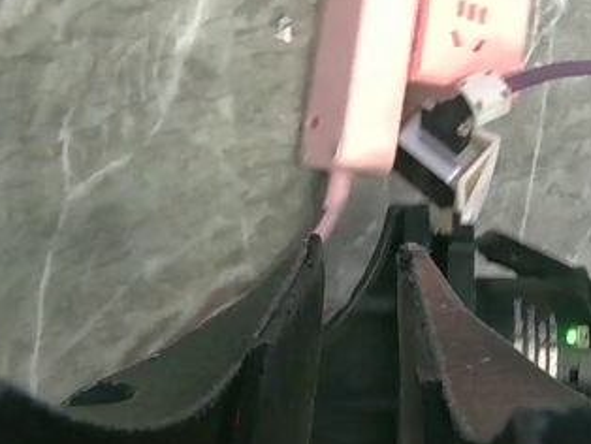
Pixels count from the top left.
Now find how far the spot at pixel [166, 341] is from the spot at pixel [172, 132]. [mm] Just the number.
225

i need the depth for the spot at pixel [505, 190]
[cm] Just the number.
45.3

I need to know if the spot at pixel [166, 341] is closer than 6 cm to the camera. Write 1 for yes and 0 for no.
0

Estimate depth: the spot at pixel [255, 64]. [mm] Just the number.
333

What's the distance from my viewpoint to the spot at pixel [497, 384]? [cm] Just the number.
7.9

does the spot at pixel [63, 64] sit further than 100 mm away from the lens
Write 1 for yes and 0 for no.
1

